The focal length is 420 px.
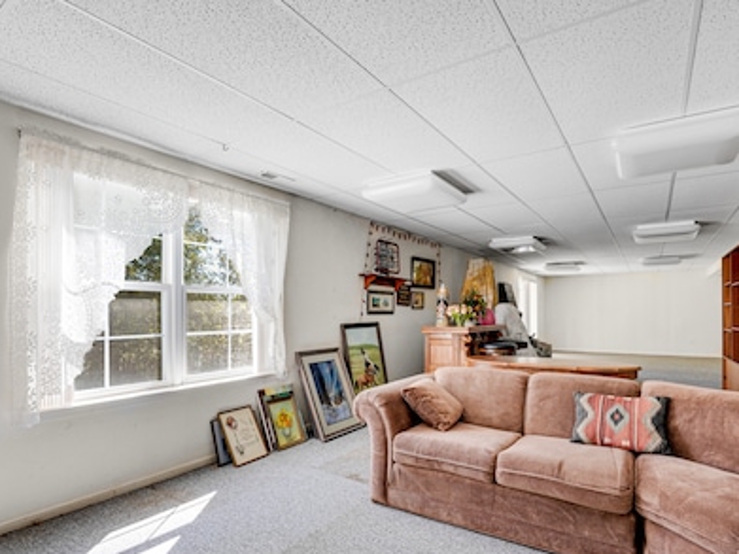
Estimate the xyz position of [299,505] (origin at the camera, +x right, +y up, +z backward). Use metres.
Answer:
(-0.45, -1.50, -2.59)

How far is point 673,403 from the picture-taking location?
2313 millimetres

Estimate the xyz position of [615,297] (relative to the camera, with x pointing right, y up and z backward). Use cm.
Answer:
(621, -61, -1043)

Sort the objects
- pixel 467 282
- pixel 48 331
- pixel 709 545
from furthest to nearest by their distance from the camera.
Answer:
pixel 467 282, pixel 48 331, pixel 709 545

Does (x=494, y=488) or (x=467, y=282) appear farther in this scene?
(x=467, y=282)

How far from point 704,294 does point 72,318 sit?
1179cm

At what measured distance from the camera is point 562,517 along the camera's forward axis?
201 centimetres

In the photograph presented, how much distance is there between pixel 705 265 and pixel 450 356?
7.51 meters

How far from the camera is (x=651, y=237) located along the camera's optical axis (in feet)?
17.9

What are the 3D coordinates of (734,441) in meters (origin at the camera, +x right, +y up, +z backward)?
(1.85, -0.85, -2.02)

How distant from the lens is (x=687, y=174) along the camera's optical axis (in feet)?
10.9

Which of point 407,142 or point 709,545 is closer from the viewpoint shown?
point 709,545

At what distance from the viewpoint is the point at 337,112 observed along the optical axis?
7.93 feet

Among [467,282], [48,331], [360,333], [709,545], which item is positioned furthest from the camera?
[467,282]

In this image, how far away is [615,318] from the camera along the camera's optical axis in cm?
1037

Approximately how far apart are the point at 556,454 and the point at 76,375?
2.84m

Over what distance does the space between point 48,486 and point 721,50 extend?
4.08 m

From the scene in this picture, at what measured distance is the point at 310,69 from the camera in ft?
6.57

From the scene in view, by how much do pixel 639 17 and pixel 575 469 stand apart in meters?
1.96

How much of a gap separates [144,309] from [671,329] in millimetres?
11101

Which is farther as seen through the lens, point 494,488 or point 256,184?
point 256,184

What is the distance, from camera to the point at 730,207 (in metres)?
4.29

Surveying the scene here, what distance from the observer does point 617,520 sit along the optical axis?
6.20 feet
